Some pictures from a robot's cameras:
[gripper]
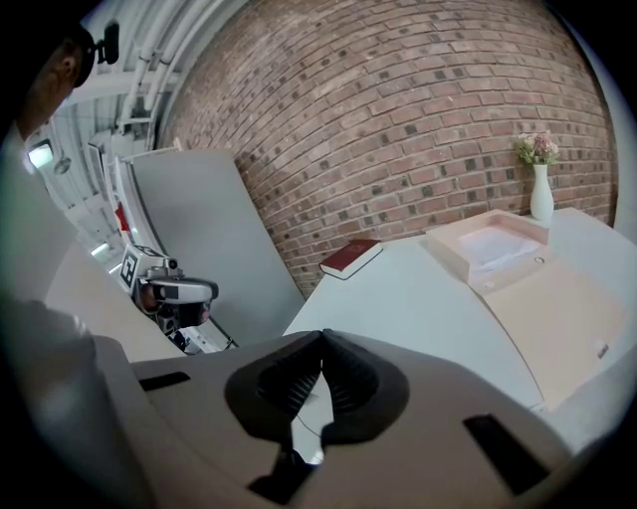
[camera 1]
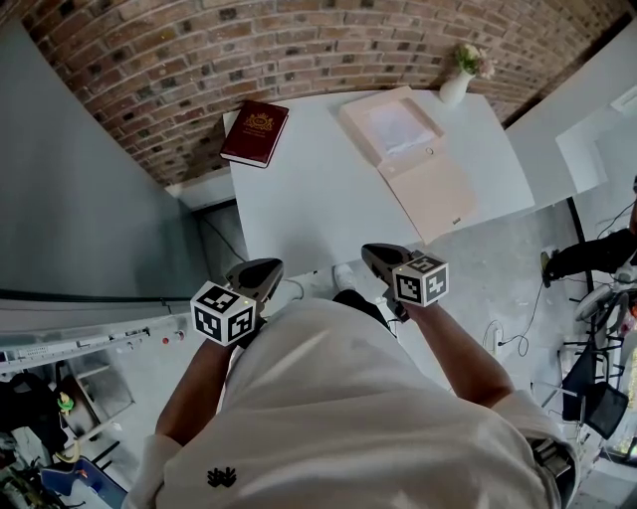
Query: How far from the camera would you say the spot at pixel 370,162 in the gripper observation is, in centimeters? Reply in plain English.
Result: I'd say 53.7 cm.
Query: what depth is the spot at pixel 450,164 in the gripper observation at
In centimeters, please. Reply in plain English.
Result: Depth: 41.4 cm.
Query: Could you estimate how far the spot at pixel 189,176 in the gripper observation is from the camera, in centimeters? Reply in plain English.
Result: About 49.8 cm.
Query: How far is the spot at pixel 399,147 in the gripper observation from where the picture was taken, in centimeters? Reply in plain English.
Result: Close to 46.4 cm.
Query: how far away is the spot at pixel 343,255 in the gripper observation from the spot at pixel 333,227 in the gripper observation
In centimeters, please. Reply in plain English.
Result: It's about 19.8 cm.
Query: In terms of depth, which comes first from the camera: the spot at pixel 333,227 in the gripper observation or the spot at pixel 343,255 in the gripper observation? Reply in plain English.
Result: Should be the spot at pixel 343,255 in the gripper observation.
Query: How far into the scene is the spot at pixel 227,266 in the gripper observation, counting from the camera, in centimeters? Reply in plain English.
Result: I'd estimate 62.2 cm.
